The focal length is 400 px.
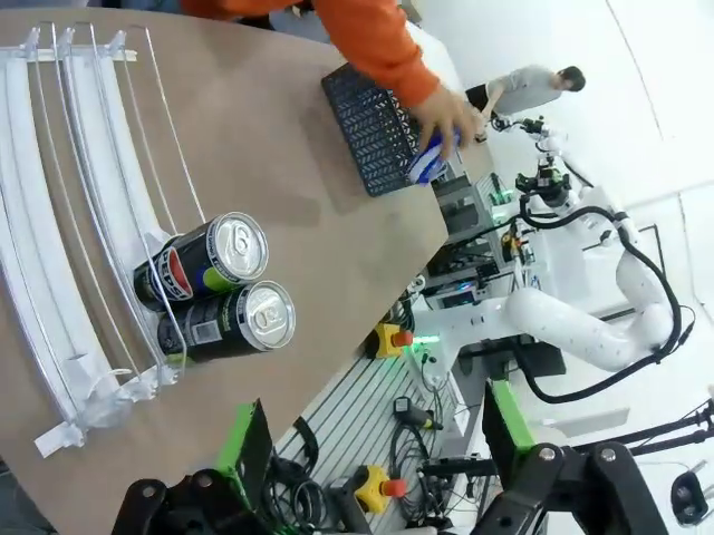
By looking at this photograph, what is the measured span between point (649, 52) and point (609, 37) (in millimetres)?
477

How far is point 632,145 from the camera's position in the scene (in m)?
3.429

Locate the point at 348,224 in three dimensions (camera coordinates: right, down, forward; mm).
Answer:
(-31, -117, 732)

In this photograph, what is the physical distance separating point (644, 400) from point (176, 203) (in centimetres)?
412.1

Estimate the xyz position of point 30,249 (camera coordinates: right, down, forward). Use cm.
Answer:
(-29.1, -3.4, 26.3)

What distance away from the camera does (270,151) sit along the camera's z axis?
0.586 m

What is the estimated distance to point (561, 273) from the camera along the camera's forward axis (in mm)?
2942

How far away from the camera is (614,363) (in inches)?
32.42

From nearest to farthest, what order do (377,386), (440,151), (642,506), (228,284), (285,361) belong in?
(642,506) < (228,284) < (285,361) < (440,151) < (377,386)

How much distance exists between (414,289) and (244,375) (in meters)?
0.802

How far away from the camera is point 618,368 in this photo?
2.704 feet

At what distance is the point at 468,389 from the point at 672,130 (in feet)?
11.421

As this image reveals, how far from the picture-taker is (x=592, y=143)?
3638 mm

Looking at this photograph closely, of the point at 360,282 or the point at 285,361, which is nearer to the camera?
the point at 285,361

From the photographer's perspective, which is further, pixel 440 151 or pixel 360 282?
pixel 360 282

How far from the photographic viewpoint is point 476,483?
1033 millimetres

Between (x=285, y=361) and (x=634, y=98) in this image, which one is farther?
(x=634, y=98)

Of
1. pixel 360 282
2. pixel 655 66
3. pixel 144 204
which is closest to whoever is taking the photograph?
pixel 144 204

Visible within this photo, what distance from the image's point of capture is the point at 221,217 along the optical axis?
0.292 m

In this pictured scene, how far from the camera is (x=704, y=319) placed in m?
3.279

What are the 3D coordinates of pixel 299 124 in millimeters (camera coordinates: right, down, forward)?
(-117, -290, 666)

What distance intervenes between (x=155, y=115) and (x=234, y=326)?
30.4 cm

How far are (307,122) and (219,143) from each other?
0.240 metres
